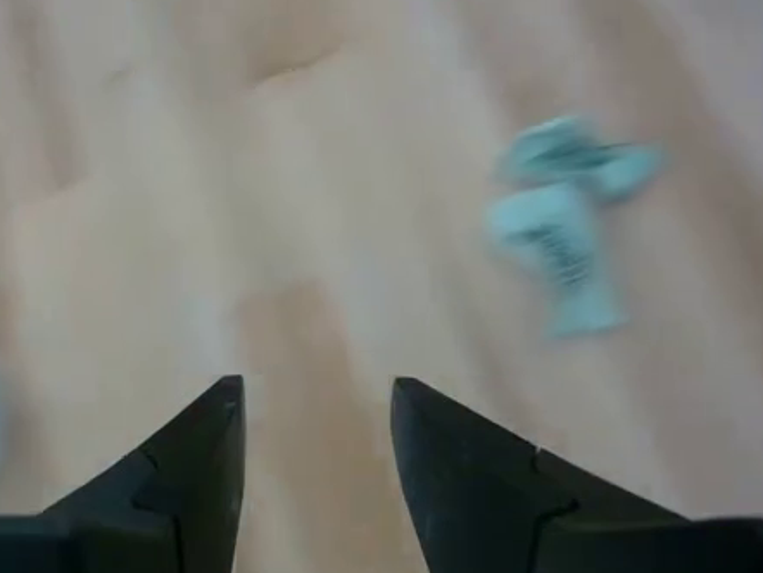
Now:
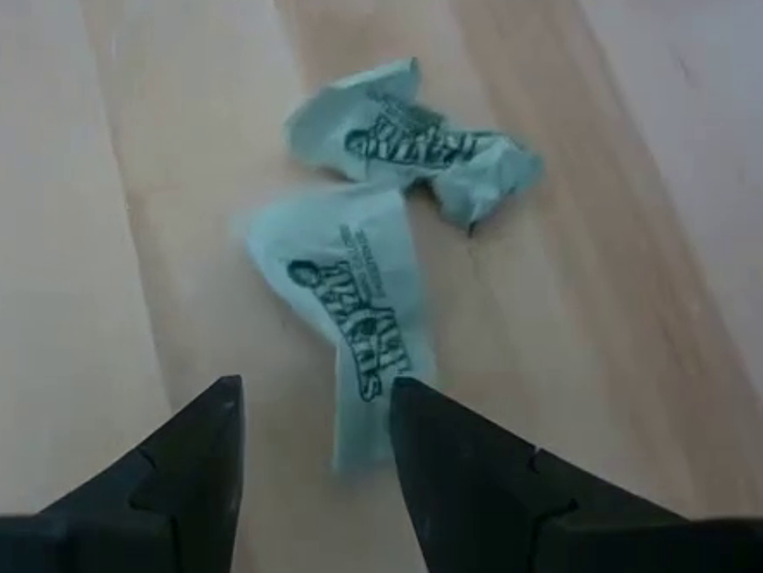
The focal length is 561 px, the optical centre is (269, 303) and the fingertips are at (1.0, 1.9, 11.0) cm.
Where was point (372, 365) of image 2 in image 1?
[578, 299]
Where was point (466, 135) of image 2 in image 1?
[609, 150]
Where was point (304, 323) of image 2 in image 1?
[534, 278]
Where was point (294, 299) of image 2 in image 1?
[525, 262]
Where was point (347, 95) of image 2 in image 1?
[534, 138]
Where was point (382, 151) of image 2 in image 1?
[557, 164]
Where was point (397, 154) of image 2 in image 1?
[566, 165]
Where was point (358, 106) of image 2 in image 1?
[540, 140]
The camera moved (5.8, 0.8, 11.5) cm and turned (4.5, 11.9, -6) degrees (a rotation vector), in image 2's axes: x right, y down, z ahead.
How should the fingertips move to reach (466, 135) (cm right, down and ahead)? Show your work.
Same point in image 1: (609, 150)
Lens distortion: small
Corrected for the turn = (609, 150) rotated by (-4.5, -11.9, 6) degrees = (472, 235)
Parallax in y = 235 − 135 = 100 px
Pixels from centre = 235 − 303 = -68 px
Depth = (focal length × move down − pixels from centre × move ahead) ÷ parallax = (561 × 0.8 − (-68) × 11.5) ÷ 100 = (448.8 − (-782)) ÷ 100 = 1230.8 ÷ 100 = 12.3 cm
Right of the camera = (x − centre x) × depth ÷ focal length = (466 − 269) × 12.3 ÷ 561 = 4.3 cm
Down from the camera = (y − centre y) × depth ÷ focal length = (135 − 303) × 12.3 ÷ 561 = -3.7 cm
Offset = (right, down, depth) − fingertips = (4.3, -3.7, 12.3) − (1.0, 1.9, 11.0) = (3.3, -5.6, 1.3) cm
Would closing now pinch that exact spot? no
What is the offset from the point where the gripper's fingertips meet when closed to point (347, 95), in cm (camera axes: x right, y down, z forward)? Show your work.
Same point in image 1: (534, 138)
Lens distortion: small
Corrected for the turn = (534, 138) rotated by (-4.5, -11.9, 6) degrees = (411, 215)
Parallax in y = 215 − 95 = 120 px
Pixels from centre = 215 − 303 = -88 px
Depth = (focal length × move down − pixels from centre × move ahead) ÷ parallax = (561 × 0.8 − (-88) × 11.5) ÷ 120 = (448.8 − (-1012)) ÷ 120 = 1460.8 ÷ 120 = 12.2 cm
Right of the camera = (x − centre x) × depth ÷ focal length = (347 − 269) × 12.2 ÷ 561 = 1.7 cm
Down from the camera = (y − centre y) × depth ÷ focal length = (95 − 303) × 12.2 ÷ 561 = -4.5 cm
Offset = (right, down, depth) − fingertips = (1.7, -4.5, 12.2) − (1.0, 1.9, 11.0) = (0.7, -6.4, 1.2) cm
Would closing now pinch that exact spot? no
